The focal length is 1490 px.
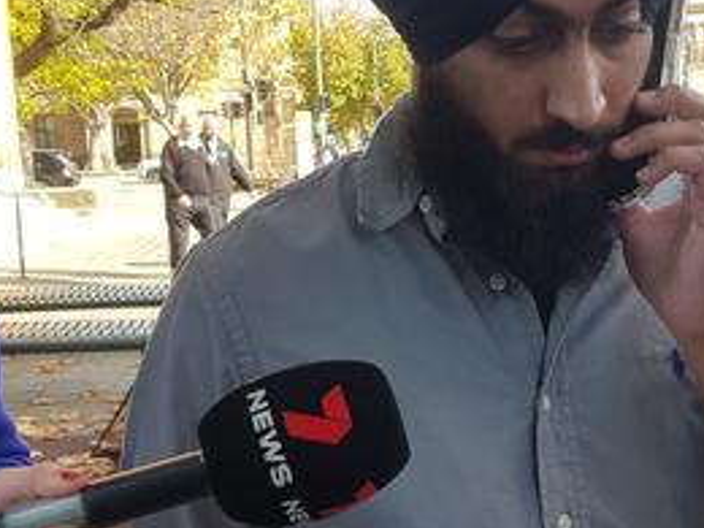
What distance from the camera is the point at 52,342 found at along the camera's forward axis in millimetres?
10400

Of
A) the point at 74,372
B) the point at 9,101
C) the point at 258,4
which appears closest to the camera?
the point at 74,372

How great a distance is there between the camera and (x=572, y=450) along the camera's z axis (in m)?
1.49

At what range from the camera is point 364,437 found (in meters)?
1.25

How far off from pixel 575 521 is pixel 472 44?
0.50 meters

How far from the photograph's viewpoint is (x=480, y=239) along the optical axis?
1.58m

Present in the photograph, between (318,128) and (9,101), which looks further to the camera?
(318,128)

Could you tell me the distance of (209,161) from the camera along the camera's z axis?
1760 cm

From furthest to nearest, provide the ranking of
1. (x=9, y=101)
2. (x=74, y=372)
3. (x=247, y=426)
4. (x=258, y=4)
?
1. (x=258, y=4)
2. (x=9, y=101)
3. (x=74, y=372)
4. (x=247, y=426)

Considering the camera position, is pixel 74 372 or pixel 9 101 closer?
pixel 74 372

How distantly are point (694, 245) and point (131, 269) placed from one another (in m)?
18.5

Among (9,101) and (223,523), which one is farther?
(9,101)

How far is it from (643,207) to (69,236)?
75.3 ft

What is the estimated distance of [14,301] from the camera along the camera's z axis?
1251 centimetres

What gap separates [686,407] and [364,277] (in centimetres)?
36

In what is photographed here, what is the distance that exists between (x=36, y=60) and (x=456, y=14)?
1334 centimetres

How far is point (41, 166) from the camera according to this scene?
211 feet

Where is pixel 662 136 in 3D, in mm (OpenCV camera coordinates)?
(288, -119, 1368)

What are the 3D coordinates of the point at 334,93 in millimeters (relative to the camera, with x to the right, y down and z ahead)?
(-712, -7324, 64820)

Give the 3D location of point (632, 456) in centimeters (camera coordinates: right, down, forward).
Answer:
(29, 20, 151)

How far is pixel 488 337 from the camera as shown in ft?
5.05

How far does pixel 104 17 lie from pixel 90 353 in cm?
302

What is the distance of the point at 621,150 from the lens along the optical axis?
4.68 ft
